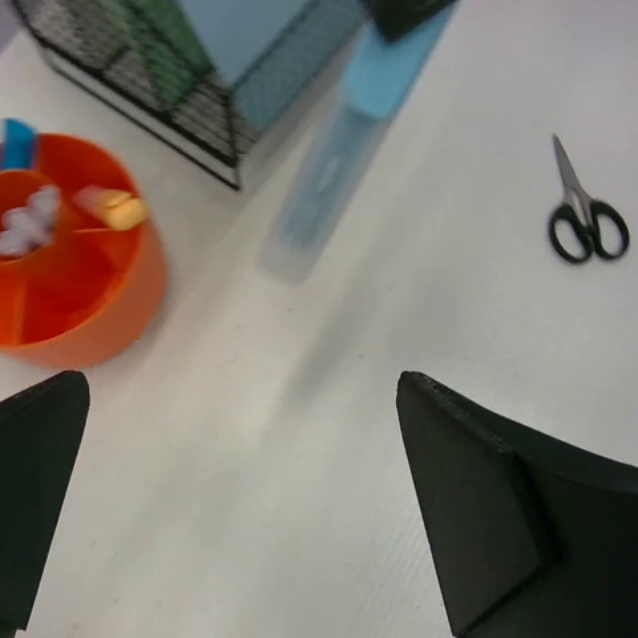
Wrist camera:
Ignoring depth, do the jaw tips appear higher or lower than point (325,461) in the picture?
Higher

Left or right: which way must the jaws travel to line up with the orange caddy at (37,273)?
left

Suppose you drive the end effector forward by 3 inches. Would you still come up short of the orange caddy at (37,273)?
Yep

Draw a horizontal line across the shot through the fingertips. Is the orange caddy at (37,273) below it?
Nope

